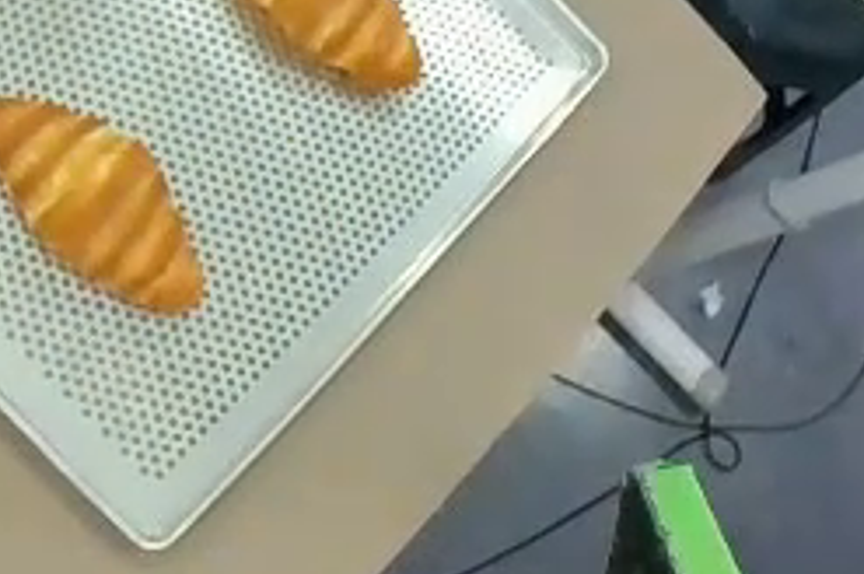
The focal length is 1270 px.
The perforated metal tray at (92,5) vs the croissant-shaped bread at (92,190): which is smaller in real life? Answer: croissant-shaped bread
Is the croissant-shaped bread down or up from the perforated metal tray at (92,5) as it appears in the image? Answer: down
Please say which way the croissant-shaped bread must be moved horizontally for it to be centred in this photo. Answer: right
